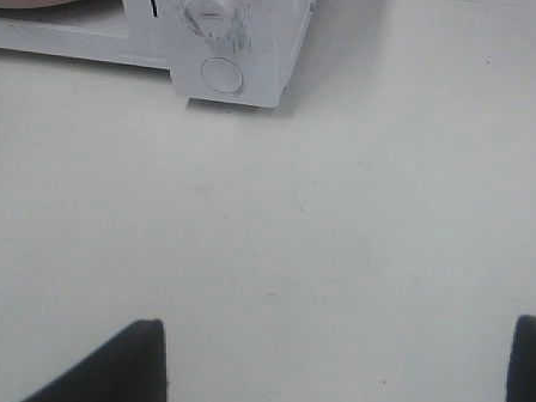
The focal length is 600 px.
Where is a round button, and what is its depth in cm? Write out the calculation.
Location: (223, 75)
Endpoints: (202, 75), (242, 75)
Span in pixels = 242 - 202 = 40 px
True span ~ 3.4 cm
Distance = focal length * true span / span in pixels = 600 * 3.4 / 40 = 51.0 cm
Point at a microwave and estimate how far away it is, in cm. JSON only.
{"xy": [212, 12], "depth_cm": 43.9}
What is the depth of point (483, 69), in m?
0.596
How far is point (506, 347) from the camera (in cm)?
39.6
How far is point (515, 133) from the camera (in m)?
0.535
